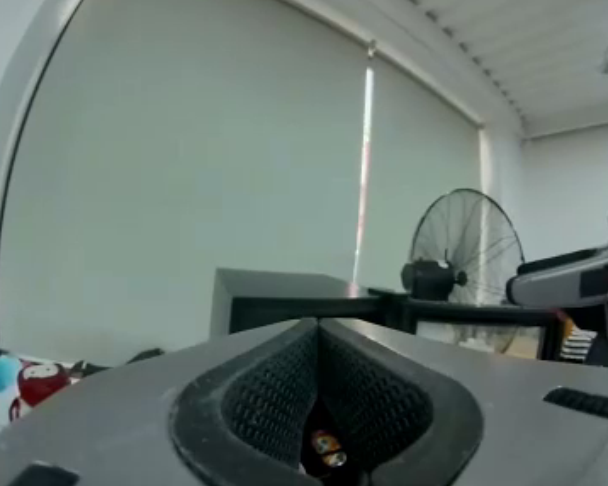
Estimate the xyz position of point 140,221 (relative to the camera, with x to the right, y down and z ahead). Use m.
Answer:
(-0.666, -0.066, 0.950)

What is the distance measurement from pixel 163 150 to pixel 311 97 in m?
0.830

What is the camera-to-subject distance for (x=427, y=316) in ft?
1.774

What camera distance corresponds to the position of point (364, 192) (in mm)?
1521

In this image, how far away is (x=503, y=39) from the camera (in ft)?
4.584

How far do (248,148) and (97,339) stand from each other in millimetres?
1067

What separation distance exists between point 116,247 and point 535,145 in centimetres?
442.4

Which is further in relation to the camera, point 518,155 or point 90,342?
point 518,155

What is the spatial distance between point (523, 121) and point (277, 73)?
139.92 inches

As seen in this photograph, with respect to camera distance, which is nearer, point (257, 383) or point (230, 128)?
point (257, 383)

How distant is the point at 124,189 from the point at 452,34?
8.451ft

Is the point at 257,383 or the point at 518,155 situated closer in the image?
the point at 257,383

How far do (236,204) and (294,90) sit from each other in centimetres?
69.2

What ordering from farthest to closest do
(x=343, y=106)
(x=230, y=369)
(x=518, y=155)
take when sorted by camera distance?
(x=518, y=155) > (x=343, y=106) > (x=230, y=369)

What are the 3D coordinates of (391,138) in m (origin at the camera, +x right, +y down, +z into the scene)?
(0.609, -0.708, 1.614)

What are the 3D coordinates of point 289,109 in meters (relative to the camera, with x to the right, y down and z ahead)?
(-0.079, -0.690, 1.216)

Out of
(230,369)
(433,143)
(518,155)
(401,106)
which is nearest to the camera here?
(230,369)

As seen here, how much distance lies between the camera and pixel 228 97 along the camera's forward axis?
41.53 inches

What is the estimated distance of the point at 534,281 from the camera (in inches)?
9.46

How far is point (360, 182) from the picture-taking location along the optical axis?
1503 millimetres

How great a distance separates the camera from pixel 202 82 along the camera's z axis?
3.235ft

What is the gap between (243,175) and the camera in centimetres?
114.4

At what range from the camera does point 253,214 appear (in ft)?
3.903
